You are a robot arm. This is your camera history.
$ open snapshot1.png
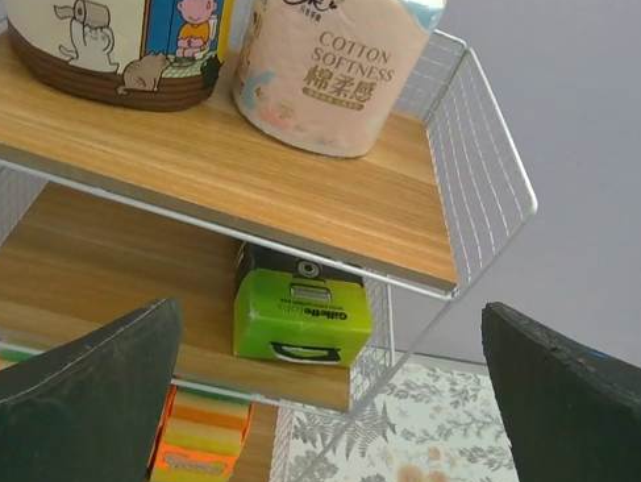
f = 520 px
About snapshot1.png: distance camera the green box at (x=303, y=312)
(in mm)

~384mm

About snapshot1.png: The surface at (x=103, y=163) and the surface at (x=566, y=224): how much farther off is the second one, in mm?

~380mm

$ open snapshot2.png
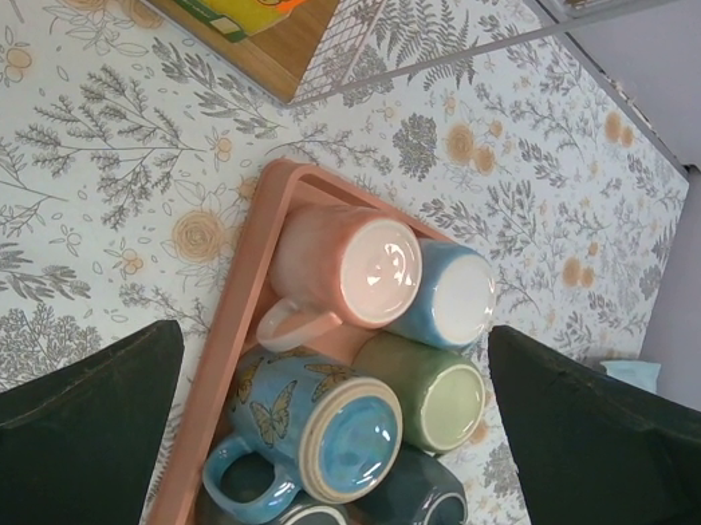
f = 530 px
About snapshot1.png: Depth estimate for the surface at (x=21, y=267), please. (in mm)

~389mm

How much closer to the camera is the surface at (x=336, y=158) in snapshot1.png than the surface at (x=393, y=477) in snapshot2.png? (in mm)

63mm

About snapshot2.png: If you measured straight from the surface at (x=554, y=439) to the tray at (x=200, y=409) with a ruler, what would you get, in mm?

~326mm

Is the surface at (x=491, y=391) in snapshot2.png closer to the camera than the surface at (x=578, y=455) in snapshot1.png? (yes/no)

No

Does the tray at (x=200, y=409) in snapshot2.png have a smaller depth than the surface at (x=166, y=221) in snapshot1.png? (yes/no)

Yes

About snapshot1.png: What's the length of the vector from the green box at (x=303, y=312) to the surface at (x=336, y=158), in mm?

~118mm

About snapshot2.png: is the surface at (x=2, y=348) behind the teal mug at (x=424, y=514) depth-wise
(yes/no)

No

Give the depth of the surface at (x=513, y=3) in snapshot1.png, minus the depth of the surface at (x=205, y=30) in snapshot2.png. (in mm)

87mm

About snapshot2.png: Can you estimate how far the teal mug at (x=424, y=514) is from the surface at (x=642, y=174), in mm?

~614mm

